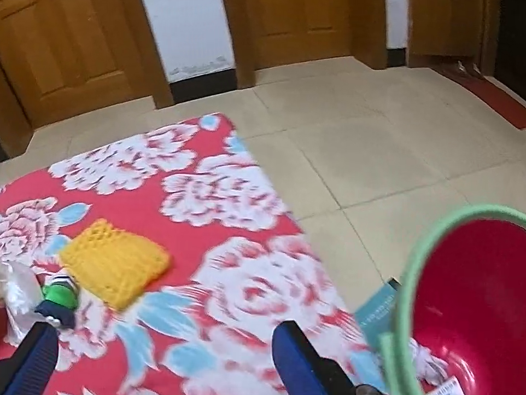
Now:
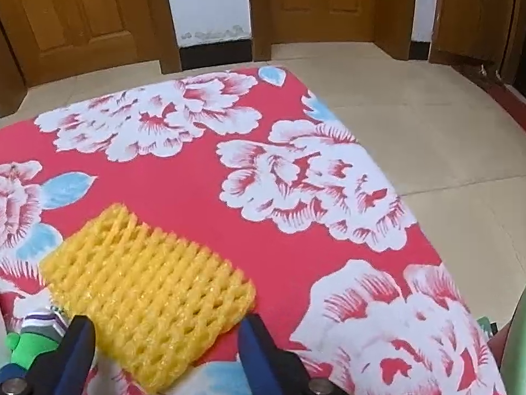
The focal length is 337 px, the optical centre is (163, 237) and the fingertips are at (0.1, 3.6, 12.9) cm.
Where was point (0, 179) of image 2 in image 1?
[29, 210]
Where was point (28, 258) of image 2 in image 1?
[51, 254]
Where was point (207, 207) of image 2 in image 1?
[152, 216]
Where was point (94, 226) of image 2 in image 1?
[88, 231]
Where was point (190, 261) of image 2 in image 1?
[139, 245]
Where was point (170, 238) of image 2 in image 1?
[129, 235]
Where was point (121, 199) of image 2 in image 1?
[104, 216]
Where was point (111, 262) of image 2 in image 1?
[97, 248]
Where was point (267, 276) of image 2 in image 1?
[181, 249]
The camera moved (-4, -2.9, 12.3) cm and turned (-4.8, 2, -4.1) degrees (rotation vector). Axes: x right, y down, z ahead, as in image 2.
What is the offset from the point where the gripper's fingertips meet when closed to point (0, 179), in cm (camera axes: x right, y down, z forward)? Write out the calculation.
Same point in image 1: (29, 210)
Lens distortion: too large to triangulate
Depth ≈ 22.8 cm
Right of the camera ≈ -12.2 cm
Down from the camera ≈ -4.3 cm
From the fingertips = (right, down, depth) − fingertips = (-12.2, -4.3, 22.8) − (0.1, 3.6, 12.9) = (-12.3, -7.9, 9.9) cm
Between the fingers? no
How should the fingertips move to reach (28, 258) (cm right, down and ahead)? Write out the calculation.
Same point in image 1: (51, 254)
Lens distortion: small
With the camera's turn undone = (51, 254) rotated by (4.8, -2, 4.1) degrees = (38, 217)
Disparity in y = 217 − 258 = -41 px
Pixels from centre = 217 − 237 = -20 px
Depth = (focal length × move down − pixels from centre × move ahead) / disparity = (337 × (-2.9) − (-20) × 12.3) / (-41) = (-977.3 − (-246)) / (-41) = -731.3 / (-41) = 17.8 cm
Right of the camera ≈ -7.6 cm
Down from the camera ≈ 1.2 cm
From the fingertips = (right, down, depth) − fingertips = (-7.6, 1.2, 17.8) − (0.1, 3.6, 12.9) = (-7.7, -2.4, 4.9) cm
Between the fingers? no
